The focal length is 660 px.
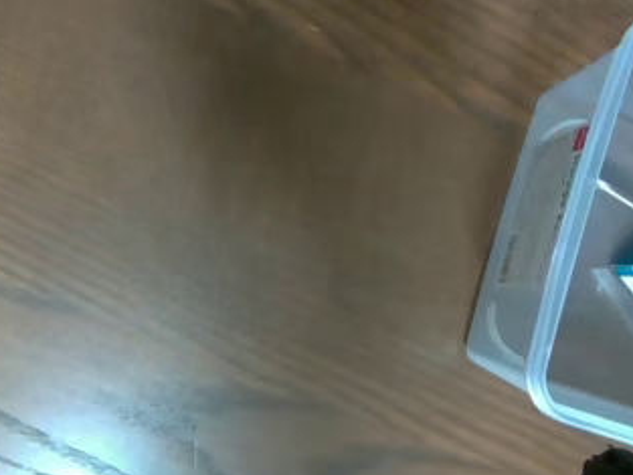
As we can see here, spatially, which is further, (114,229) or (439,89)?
(439,89)

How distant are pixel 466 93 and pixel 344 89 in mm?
71

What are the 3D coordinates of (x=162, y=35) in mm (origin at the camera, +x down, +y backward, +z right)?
(-109, -352, -84)

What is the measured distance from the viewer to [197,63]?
0.355 metres

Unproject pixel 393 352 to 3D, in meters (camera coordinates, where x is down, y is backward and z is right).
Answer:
(0.065, -0.370, 0.042)

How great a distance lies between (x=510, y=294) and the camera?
0.332 meters

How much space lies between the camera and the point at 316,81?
368 mm

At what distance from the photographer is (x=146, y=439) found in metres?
0.341

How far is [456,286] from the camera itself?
0.379 meters

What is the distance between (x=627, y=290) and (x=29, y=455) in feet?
1.149

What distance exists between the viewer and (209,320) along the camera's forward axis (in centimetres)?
35.0

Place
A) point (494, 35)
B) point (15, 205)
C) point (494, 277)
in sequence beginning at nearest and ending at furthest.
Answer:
point (15, 205) → point (494, 277) → point (494, 35)

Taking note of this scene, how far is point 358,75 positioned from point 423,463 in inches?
8.70

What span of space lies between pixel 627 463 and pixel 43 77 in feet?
1.087

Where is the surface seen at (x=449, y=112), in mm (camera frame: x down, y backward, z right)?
(-71, -383, 75)

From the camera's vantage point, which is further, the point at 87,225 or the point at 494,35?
the point at 494,35

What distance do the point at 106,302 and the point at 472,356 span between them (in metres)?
0.201

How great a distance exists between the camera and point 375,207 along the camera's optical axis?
0.372 m

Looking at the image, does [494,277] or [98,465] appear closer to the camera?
[98,465]

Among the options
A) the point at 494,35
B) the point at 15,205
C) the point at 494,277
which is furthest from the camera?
the point at 494,35

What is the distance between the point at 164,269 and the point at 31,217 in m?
0.075

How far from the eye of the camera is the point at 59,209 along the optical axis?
0.337 m

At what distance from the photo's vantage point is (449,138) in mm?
382
